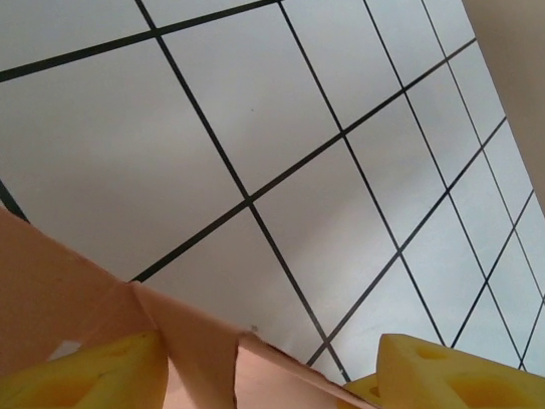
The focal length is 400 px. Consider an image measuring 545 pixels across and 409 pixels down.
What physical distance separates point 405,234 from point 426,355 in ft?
0.802

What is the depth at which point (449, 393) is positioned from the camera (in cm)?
6.5

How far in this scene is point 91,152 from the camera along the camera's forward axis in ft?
0.571

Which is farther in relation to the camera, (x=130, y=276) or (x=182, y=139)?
(x=182, y=139)

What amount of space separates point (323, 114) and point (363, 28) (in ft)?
0.328

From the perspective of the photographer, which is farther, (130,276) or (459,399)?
(130,276)

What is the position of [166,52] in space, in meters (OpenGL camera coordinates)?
(-0.055, 0.079, -0.205)

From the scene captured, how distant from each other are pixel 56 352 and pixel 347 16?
11.59 inches

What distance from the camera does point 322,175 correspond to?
264 mm

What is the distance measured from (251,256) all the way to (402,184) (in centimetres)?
16.1

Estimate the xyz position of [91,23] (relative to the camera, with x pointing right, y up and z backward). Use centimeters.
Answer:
(-8.4, 8.4, -18.3)

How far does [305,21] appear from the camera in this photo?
0.278 m

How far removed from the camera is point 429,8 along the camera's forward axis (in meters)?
0.398

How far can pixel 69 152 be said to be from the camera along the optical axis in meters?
0.168

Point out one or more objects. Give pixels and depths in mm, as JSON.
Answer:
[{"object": "table", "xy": [248, 84], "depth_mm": 236}]

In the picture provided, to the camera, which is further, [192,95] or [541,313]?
[541,313]

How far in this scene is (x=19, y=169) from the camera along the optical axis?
0.511ft

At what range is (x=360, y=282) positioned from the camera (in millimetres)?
271
